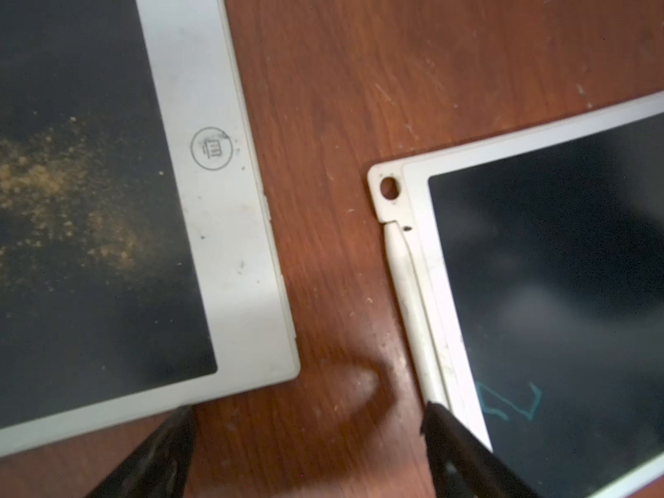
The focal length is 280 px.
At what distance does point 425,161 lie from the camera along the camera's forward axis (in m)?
0.107

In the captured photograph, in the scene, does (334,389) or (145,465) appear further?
(334,389)

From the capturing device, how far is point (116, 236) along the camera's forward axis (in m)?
0.085

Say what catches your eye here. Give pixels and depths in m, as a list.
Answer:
- teal scribble (509, 401): 0.114 m
- circled bin icon (212, 147): 0.092 m
- dusty tablet (48, 323): 0.080 m
- white stylus (415, 302): 0.105 m

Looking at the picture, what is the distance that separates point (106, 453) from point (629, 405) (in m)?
0.205

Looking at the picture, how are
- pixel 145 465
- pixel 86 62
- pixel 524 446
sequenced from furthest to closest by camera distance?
pixel 524 446
pixel 86 62
pixel 145 465

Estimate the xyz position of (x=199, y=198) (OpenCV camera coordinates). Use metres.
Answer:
(-0.044, -0.016, 0.090)

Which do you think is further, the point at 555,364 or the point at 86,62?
the point at 555,364

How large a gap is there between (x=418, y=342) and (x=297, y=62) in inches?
4.09

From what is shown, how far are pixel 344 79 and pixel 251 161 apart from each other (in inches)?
1.75

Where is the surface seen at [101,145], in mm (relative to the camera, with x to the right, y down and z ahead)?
(-74, -31, 84)

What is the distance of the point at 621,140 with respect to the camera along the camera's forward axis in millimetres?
127

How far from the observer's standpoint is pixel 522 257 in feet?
0.382

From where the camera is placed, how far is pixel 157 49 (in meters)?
0.088

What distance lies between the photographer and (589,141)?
0.124m

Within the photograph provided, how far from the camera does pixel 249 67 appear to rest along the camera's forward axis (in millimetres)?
96

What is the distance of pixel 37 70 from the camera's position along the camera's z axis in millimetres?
81

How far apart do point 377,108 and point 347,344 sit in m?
0.082
